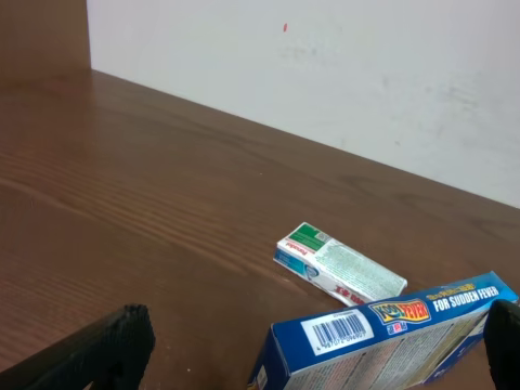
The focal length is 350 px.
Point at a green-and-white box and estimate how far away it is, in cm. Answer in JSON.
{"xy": [339, 265], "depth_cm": 32.7}
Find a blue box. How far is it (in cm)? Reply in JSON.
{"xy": [395, 341], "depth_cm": 18.3}
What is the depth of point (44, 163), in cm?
39.0
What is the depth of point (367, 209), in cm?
47.8
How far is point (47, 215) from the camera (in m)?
0.326
